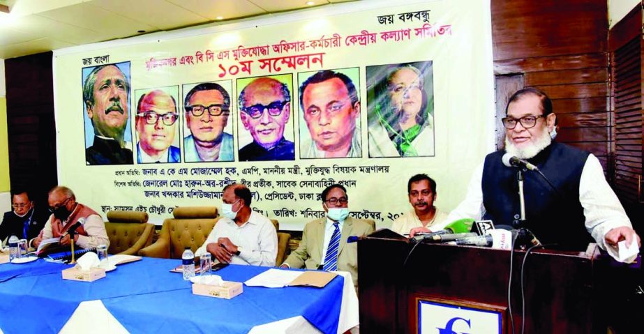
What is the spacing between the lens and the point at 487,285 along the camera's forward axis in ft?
4.38

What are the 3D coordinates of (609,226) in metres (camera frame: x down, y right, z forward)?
(0.21, 1.01, 1.52)

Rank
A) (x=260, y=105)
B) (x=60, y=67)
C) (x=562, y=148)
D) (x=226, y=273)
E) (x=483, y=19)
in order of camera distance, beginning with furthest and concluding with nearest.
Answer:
(x=60, y=67), (x=260, y=105), (x=483, y=19), (x=226, y=273), (x=562, y=148)

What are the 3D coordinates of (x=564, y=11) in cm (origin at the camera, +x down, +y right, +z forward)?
(-113, 177, 314)

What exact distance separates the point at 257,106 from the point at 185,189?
117cm

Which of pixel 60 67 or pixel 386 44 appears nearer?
pixel 386 44

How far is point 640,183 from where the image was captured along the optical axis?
249 cm

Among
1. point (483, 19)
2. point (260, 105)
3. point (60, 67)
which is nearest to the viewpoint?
point (483, 19)

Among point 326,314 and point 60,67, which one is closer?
point 326,314

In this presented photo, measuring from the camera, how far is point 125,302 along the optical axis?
2.09 m

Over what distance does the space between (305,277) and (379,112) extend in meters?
1.79

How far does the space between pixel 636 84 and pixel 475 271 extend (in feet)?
6.60

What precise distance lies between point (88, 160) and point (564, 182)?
4736mm

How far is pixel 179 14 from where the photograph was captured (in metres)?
3.94

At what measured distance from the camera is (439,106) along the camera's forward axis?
11.4ft

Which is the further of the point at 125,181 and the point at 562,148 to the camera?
the point at 125,181

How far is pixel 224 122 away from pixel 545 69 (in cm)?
280

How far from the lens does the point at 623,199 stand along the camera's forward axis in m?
2.87

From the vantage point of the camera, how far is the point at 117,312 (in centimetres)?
204

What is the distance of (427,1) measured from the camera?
11.3 feet

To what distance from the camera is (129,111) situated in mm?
4570

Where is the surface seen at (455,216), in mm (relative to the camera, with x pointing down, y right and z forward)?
(226, 612, 1971)

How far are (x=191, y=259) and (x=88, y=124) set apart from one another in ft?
10.4
